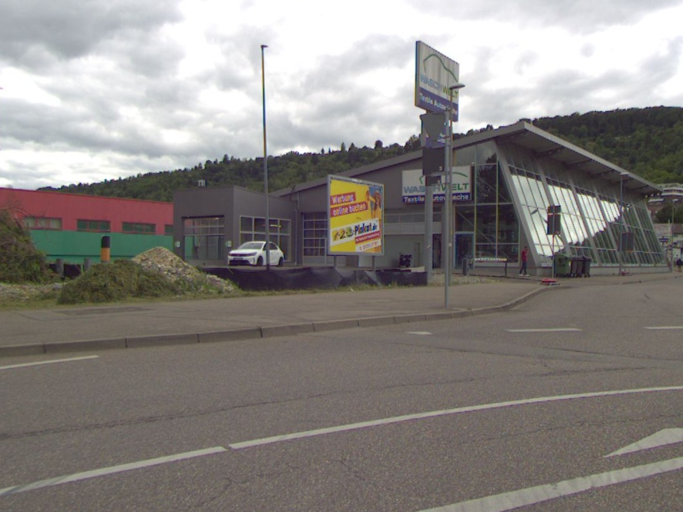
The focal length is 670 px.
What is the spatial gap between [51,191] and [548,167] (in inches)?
1608

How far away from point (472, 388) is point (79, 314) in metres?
7.28

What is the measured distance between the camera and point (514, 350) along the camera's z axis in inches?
377

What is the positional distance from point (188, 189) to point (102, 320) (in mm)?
40960

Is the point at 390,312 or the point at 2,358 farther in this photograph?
the point at 390,312

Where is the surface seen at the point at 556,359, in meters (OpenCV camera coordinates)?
(2.80, 1.30, 8.83)

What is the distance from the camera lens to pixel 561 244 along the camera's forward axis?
1929 inches

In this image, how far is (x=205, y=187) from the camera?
49.2m

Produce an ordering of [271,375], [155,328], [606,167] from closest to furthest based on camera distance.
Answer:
[271,375] → [155,328] → [606,167]

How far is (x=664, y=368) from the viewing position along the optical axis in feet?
27.5

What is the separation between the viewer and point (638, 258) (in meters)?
68.6

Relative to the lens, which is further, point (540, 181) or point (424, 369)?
point (540, 181)

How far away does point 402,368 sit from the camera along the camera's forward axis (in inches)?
313

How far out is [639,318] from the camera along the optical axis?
13561 mm

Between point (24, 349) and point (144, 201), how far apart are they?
57.9 metres

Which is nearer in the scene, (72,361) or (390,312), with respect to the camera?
(72,361)

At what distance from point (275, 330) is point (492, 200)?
36.0 m

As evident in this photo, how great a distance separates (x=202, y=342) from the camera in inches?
367

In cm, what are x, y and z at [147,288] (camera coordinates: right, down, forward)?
(-445, 71, 1531)

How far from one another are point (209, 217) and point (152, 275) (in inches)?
1562

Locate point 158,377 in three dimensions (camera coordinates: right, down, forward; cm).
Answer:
(-196, 125, 714)

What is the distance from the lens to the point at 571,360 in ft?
28.7

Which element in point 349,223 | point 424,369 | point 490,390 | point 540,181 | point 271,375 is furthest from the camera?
point 540,181
